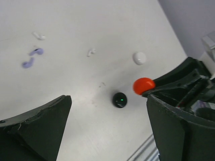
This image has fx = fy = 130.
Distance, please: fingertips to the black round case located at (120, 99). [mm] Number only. 257
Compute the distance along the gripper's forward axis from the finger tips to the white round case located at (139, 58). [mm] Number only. 302
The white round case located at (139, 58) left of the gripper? No.
